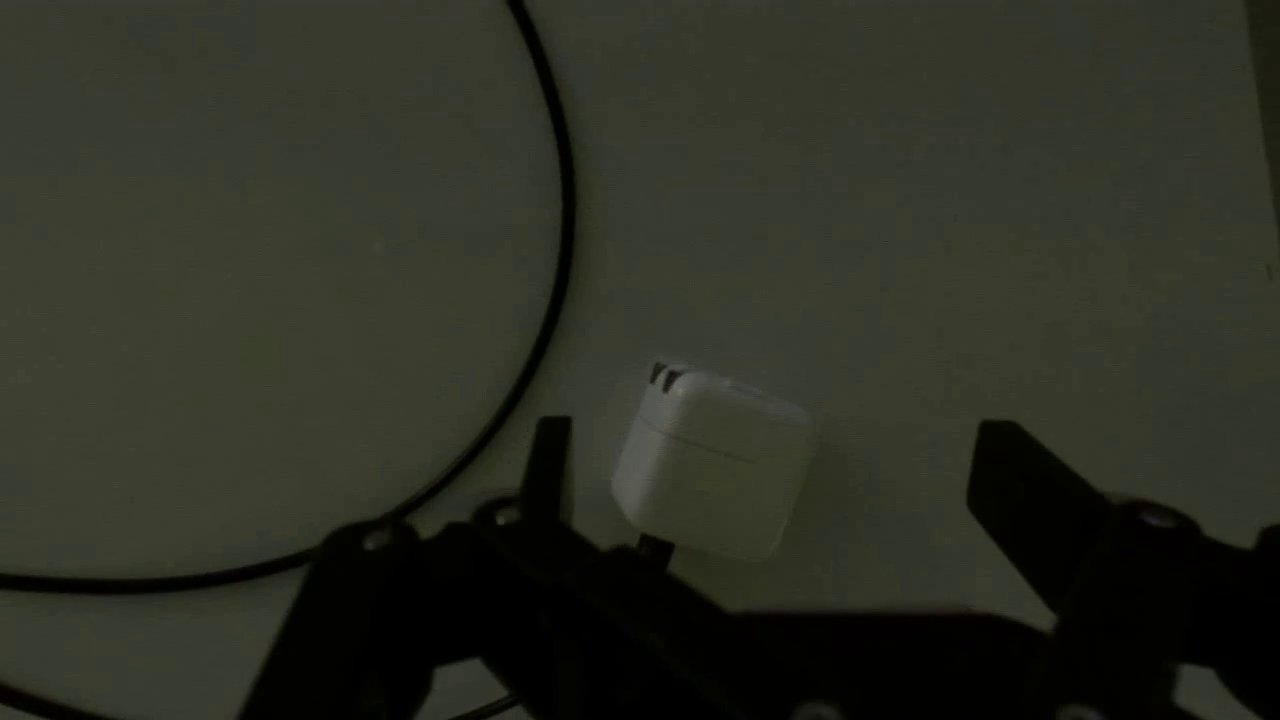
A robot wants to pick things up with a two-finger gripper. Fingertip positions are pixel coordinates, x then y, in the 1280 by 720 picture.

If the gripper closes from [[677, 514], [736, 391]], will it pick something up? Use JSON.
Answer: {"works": false, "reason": "too_narrow"}

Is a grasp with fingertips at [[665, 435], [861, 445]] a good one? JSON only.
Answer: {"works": false, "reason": "finger_hits_object"}

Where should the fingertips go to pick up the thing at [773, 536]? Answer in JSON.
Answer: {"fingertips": [[648, 582], [766, 322]]}

